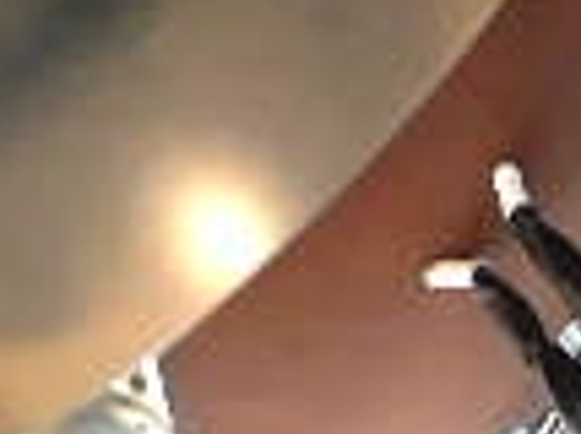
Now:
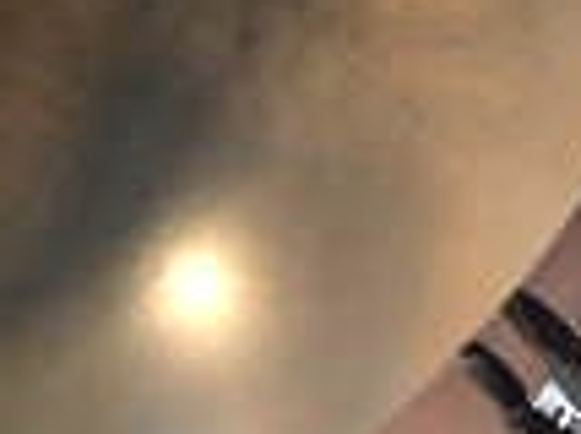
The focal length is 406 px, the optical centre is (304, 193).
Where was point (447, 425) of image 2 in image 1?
[467, 358]
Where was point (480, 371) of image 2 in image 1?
[495, 303]
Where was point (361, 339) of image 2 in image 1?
[168, 134]
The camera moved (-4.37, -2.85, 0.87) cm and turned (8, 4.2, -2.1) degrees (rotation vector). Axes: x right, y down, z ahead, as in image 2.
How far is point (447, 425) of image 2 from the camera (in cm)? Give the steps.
Same point in image 1: (467, 358)
Lens distortion: too large to triangulate
Estimated depth ≈ 169.3 cm
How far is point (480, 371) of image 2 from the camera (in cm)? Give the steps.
Same point in image 1: (495, 303)
Lens distortion: too large to triangulate
Estimated depth ≈ 116.2 cm
